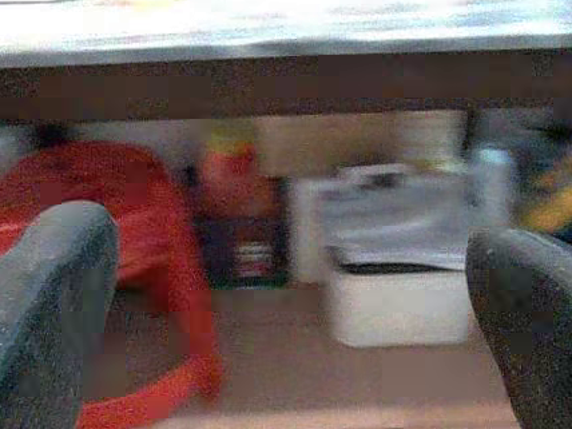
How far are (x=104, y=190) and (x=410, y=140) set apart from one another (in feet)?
2.234

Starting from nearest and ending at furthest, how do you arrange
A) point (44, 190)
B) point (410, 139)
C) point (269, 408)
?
point (44, 190), point (269, 408), point (410, 139)

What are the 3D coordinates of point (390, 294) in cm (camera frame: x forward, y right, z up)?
(105.5, 20.0, -15.2)

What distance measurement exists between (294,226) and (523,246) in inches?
45.29

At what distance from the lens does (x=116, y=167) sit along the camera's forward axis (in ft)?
2.918

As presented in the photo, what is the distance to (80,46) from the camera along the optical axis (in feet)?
1.853

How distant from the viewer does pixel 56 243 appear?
3.09 inches

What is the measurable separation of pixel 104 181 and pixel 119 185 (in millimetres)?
30

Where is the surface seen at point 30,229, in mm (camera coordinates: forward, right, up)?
(84, -40, -2)

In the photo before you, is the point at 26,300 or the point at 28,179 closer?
the point at 26,300

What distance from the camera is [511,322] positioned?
0.090 meters

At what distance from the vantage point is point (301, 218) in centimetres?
121.7

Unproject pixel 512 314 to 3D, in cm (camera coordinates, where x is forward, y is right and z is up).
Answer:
(9.0, 3.7, -1.6)

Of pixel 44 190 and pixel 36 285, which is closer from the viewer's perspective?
pixel 36 285

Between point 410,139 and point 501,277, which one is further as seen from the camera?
point 410,139

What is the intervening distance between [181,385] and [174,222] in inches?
11.47

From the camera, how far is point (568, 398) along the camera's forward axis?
0.247 ft

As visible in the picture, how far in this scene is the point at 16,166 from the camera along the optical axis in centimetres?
89.3

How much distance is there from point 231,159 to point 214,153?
0.041 m

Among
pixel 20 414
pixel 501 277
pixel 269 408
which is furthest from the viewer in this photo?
pixel 269 408

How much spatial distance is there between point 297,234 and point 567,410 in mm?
1171

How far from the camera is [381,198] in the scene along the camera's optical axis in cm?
113.6

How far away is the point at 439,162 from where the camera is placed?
1249 mm
